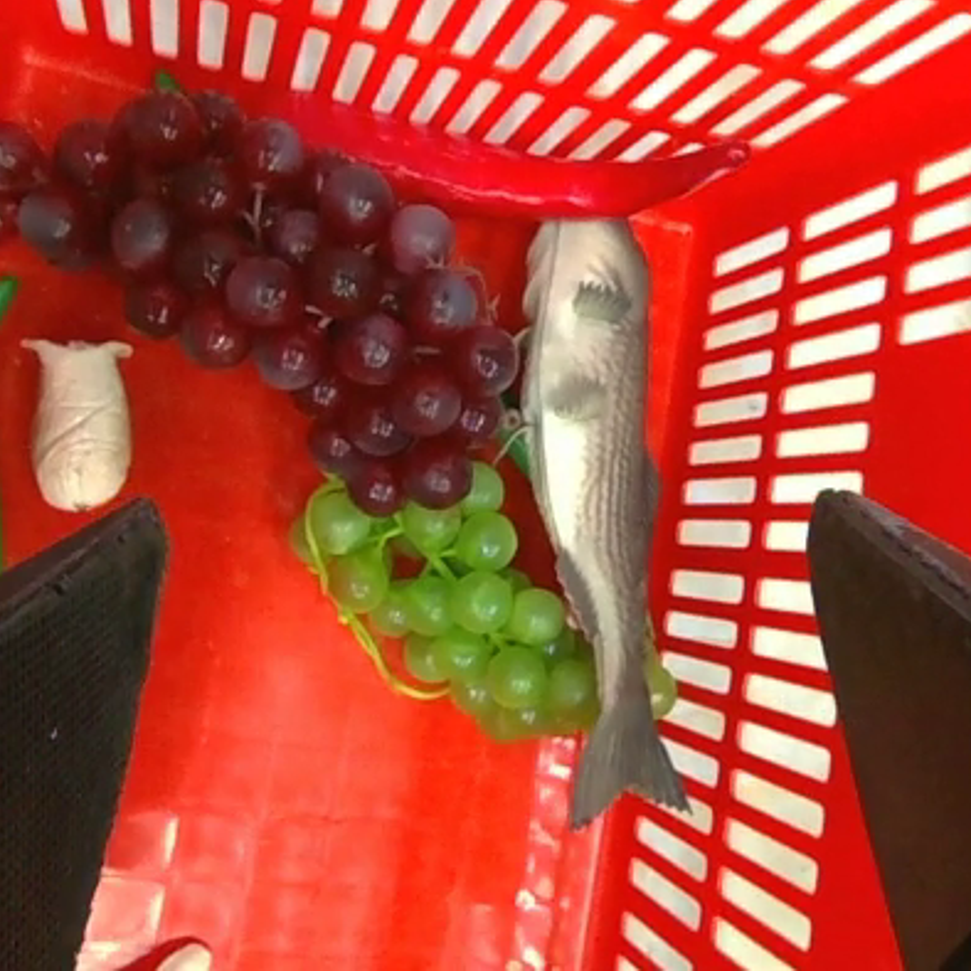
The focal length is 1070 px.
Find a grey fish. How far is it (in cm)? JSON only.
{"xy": [587, 267], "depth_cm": 34.8}
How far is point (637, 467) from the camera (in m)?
0.355
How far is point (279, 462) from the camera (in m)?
0.352
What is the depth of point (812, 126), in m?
0.331
